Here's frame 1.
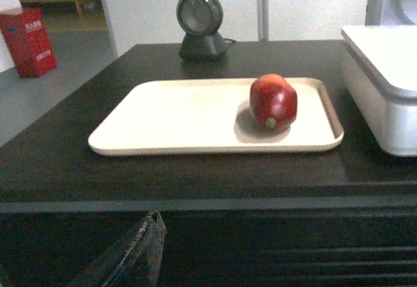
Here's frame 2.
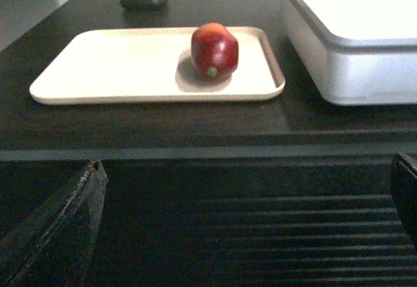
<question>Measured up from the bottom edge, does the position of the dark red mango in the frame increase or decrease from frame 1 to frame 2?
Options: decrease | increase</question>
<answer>increase</answer>
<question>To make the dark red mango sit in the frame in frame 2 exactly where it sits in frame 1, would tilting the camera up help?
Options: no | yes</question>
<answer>yes</answer>
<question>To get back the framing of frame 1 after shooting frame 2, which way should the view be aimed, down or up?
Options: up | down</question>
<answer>up</answer>
